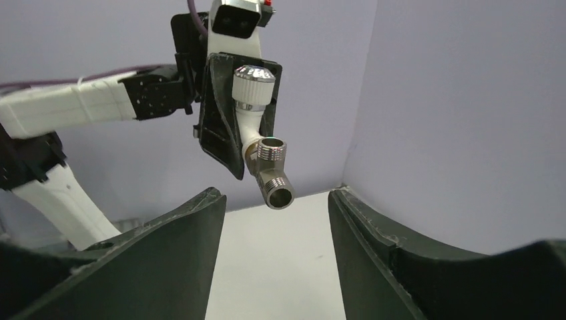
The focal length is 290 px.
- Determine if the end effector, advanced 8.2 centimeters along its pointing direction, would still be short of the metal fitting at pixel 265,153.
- no
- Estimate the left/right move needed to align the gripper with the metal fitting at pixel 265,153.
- left by 0.8 centimeters
